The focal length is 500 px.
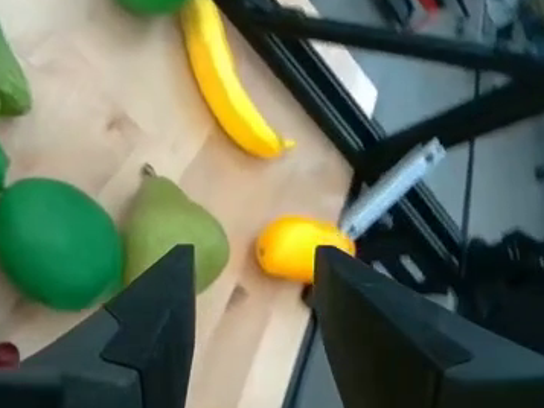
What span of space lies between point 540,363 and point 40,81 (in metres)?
0.356

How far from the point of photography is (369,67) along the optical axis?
274.5 centimetres

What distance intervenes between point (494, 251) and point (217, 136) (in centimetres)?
43.7

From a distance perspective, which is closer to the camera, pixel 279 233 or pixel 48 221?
pixel 48 221

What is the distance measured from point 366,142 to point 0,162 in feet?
1.514

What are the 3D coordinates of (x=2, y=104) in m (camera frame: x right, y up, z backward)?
(-0.172, 0.064, -0.292)

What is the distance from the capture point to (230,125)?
45.8cm

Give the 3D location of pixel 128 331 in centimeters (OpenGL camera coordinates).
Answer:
(-2.0, -1.7, -6.6)

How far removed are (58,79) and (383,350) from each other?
345mm

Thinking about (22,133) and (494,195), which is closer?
(22,133)

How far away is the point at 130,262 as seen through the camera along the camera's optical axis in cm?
30.1

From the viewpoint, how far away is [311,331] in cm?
48.0

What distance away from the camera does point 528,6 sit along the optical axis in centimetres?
386.0

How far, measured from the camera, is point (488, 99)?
0.528 metres

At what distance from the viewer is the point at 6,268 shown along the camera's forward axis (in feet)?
0.840

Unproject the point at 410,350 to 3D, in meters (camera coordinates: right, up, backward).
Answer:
(0.018, -0.019, -0.067)

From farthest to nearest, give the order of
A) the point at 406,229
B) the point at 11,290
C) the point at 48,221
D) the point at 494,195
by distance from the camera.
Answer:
1. the point at 494,195
2. the point at 406,229
3. the point at 11,290
4. the point at 48,221

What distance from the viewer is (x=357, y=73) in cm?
71.8

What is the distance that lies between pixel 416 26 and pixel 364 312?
3588 millimetres

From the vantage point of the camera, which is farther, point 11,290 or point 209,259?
point 209,259

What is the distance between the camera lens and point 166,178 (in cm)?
36.4

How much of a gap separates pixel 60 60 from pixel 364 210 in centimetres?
35.5

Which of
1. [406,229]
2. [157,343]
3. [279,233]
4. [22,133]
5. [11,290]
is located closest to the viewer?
[157,343]
